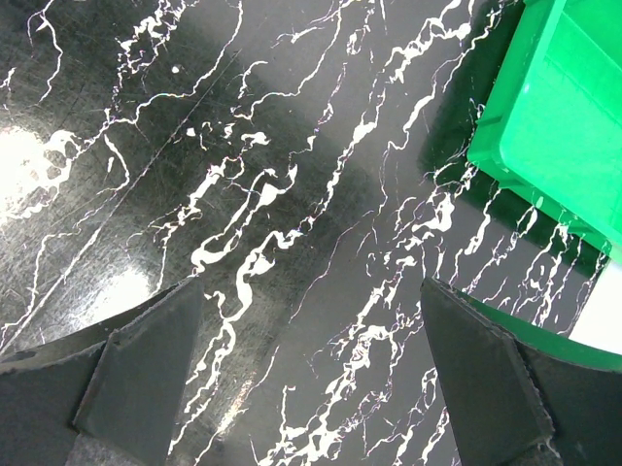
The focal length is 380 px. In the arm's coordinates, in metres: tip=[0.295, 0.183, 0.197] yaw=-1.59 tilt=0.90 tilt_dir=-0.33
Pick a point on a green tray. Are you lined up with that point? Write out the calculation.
Green tray: pixel (547, 140)
Going straight down, the gripper lands at: (235, 255)
Gap right in the image ≈ 0.366 m
Gap up in the image ≈ 0.123 m
Image right, in the arm's axes = (cos(yaw), sin(yaw)) = (cos(-1.59), sin(-1.59)) = (-0.019, -1.000)
Image up, in the arm's axes = (-sin(yaw), cos(yaw)) = (1.000, -0.019)
Move = gap right · image right + gap up · image up = 0.366 · (-0.019, -1.000) + 0.123 · (1.000, -0.019) = (0.116, -0.368) m
Target = tip + move = (0.295, 0.183) + (0.116, -0.368) = (0.411, -0.185) m
Length of the move = √(0.116² + (-0.368)²) = 0.386 m
Lined up (within 0.02 m)? 0.386 ≥ 0.02, so no
